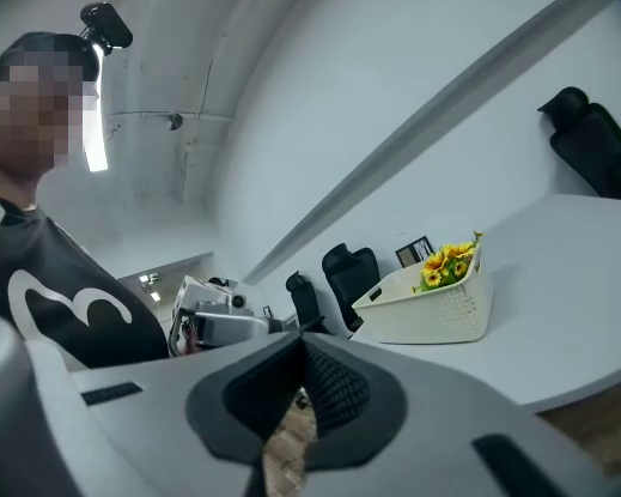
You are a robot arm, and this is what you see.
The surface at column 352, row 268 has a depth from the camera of 123cm.
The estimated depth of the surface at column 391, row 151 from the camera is 97cm.
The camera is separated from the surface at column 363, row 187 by 116cm.
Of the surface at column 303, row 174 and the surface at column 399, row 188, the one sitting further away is the surface at column 303, row 174.
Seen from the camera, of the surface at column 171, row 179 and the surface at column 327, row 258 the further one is the surface at column 171, row 179.
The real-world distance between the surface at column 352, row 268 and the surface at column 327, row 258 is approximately 20cm.
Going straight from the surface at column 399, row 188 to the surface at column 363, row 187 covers 24cm.
